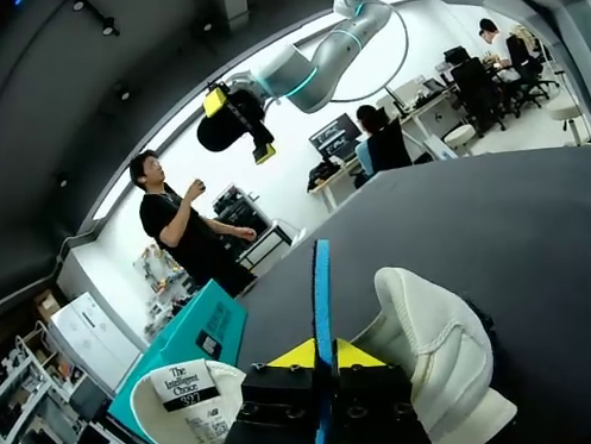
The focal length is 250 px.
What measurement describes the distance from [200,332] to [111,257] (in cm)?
376.4

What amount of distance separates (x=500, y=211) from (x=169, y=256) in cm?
353.9

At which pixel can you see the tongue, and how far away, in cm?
[186, 398], 11.1 cm

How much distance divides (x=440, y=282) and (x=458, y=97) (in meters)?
3.705

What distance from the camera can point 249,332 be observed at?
53.3 cm

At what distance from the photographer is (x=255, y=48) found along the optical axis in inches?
101.49

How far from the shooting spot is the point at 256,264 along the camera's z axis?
10.463 feet

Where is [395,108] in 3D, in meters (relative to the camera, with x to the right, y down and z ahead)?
(1.324, -1.600, 3.038)

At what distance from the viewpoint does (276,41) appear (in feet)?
8.496

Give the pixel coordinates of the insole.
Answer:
(321, 298)

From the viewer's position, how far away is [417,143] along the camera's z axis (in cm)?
263.7

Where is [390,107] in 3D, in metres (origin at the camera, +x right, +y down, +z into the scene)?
(1.265, -1.623, 3.067)

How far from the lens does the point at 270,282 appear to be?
2.500 feet

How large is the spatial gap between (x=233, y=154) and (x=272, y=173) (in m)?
0.566

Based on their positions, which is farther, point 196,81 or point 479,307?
point 196,81

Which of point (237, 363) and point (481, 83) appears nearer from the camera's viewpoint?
point (237, 363)

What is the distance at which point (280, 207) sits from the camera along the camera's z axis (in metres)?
3.093

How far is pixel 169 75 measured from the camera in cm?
252.9

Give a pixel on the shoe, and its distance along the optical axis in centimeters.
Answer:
(444, 352), 7.9 centimeters

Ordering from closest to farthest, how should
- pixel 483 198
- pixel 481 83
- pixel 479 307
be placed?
pixel 479 307 → pixel 483 198 → pixel 481 83
